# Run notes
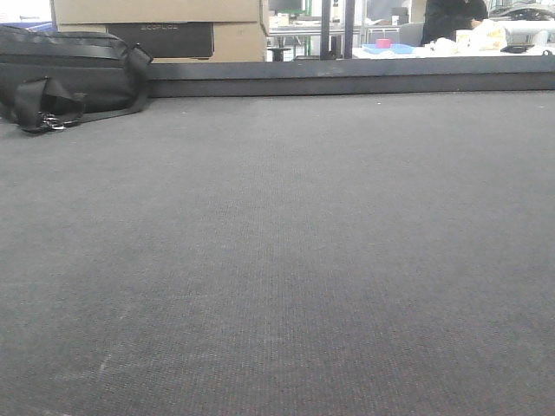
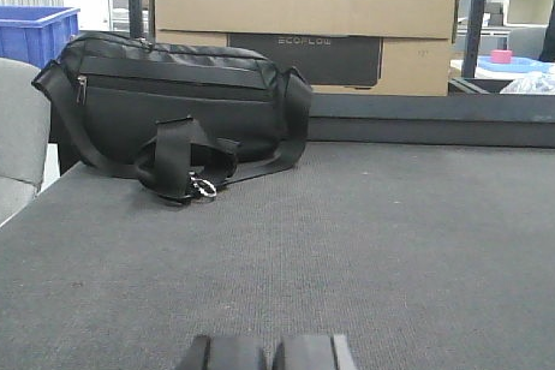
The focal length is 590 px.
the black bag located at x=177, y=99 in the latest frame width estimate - 325 mm
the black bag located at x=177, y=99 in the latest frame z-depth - 760 mm
